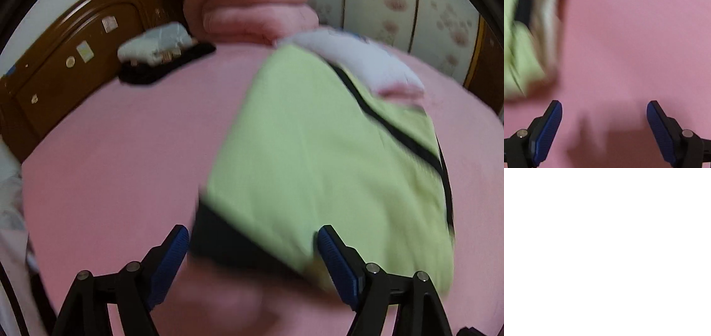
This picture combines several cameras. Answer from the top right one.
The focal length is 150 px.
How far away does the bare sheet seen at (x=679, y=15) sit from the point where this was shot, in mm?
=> 137 mm.
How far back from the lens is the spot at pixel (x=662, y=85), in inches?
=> 5.4 in.
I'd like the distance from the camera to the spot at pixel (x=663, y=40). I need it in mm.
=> 141 mm.
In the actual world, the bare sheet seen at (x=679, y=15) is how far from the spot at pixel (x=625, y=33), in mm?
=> 62 mm.
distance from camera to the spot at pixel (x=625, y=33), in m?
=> 0.155 m.
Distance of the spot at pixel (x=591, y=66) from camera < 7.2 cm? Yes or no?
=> No.
